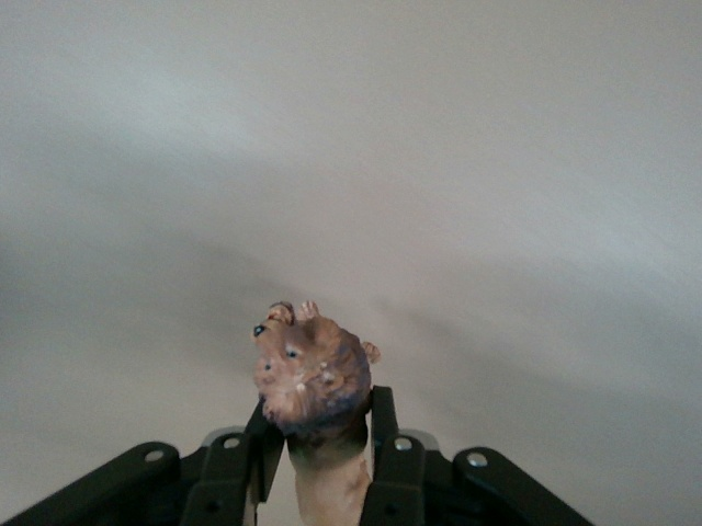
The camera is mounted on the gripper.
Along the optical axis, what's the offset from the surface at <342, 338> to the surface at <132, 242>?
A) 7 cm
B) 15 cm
B)
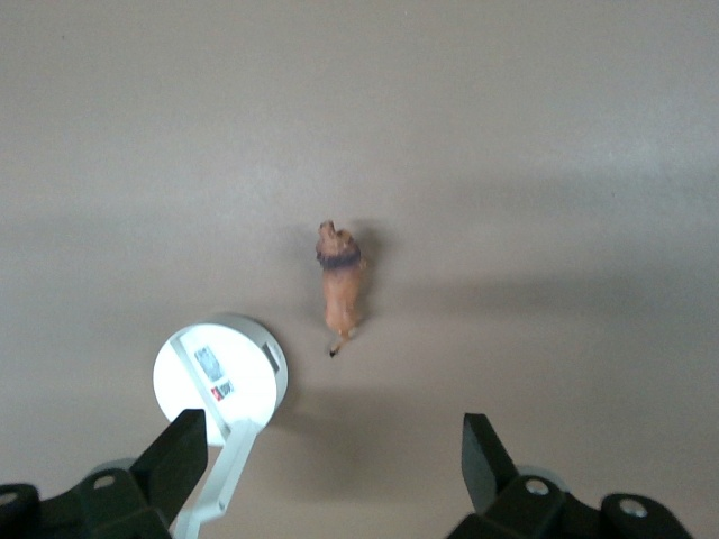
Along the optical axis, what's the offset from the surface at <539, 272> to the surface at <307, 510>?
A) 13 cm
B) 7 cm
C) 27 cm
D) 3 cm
B)
